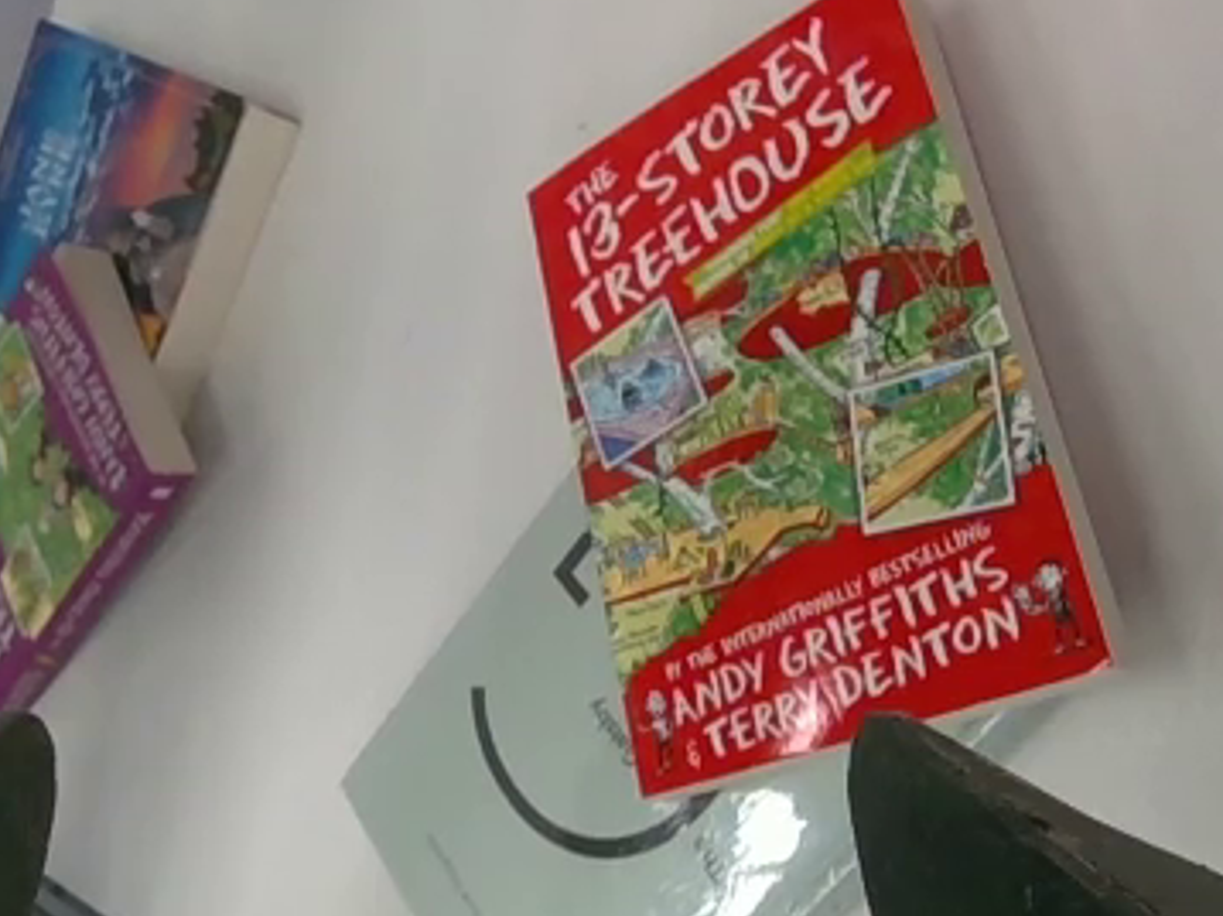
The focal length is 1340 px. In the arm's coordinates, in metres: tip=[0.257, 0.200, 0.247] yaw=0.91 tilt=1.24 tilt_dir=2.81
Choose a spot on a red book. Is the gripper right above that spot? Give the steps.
Red book: at (828, 480)
Where the gripper would land: (1120, 819)
Offset right in the picture: about -0.052 m
Offset up in the picture: about 0.086 m
Picture right, in the arm's axes = (cos(yaw), sin(yaw)) = (cos(0.91), sin(0.91)) = (0.614, 0.790)
Picture up, in the arm's axes = (-sin(yaw), cos(yaw)) = (-0.790, 0.614)
Move = offset right * picture right + offset up * picture up = -0.052 * (0.614, 0.790) + 0.086 * (-0.790, 0.614) = (-0.100, 0.012) m
Goal = tip + move = (0.257, 0.200) + (-0.100, 0.012) = (0.157, 0.212) m
Length of the move = sqrt((-0.100)^2 + 0.012^2) = 0.101 m
Lined up (within 0.02 m)? 0.101 >= 0.02, so no
